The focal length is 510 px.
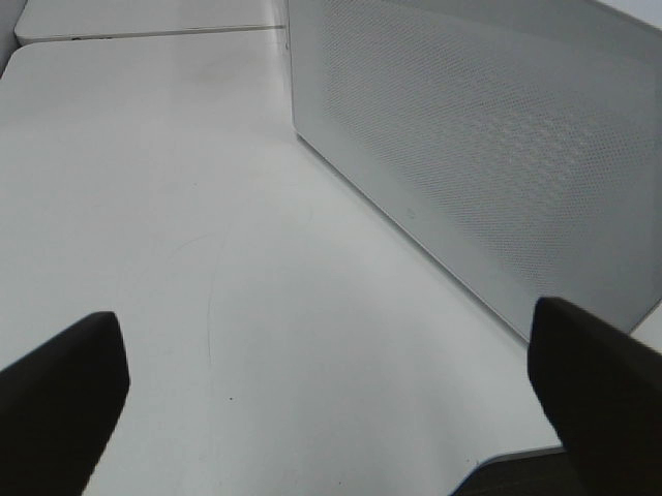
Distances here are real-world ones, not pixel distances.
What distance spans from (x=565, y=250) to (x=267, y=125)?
0.35m

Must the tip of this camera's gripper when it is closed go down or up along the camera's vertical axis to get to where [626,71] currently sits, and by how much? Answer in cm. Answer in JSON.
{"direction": "up", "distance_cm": 10.1}

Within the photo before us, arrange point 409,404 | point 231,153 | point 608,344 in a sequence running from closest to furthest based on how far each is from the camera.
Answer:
1. point 608,344
2. point 409,404
3. point 231,153

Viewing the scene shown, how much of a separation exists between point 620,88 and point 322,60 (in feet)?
0.83

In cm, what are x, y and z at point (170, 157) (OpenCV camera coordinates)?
(-16.3, -6.9, 52.3)

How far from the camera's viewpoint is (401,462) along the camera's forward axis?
1.110 feet

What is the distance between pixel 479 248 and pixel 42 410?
12.99 inches

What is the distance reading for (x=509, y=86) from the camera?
0.29 m

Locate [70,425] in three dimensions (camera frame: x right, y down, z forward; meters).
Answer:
(-0.049, 0.038, 0.098)

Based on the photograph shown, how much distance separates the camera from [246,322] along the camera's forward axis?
1.319 feet

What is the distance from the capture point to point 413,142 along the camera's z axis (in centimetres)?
38.3

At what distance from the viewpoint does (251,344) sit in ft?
1.28

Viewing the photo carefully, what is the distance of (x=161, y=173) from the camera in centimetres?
50.9

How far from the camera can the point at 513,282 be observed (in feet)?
1.19

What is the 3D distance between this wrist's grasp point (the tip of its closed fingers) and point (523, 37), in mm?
219

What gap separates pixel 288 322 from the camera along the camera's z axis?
1.321ft

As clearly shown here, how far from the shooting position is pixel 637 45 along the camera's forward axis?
22.2 centimetres

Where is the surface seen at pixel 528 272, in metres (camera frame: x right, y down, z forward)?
(0.134, 0.032, 0.345)

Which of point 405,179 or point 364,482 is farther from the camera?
point 405,179

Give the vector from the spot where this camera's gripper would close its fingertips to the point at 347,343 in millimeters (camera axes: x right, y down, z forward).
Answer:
(14, 59, 271)

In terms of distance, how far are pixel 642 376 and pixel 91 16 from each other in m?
0.78

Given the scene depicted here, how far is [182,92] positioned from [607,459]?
58.1cm

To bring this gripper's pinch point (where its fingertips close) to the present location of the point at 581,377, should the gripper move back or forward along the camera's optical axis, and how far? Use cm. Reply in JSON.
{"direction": "back", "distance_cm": 2.0}

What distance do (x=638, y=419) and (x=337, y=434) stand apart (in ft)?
0.95

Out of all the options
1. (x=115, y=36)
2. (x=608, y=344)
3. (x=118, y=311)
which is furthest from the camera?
(x=115, y=36)

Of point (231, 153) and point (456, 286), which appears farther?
point (231, 153)

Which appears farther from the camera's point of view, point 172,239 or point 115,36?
point 115,36
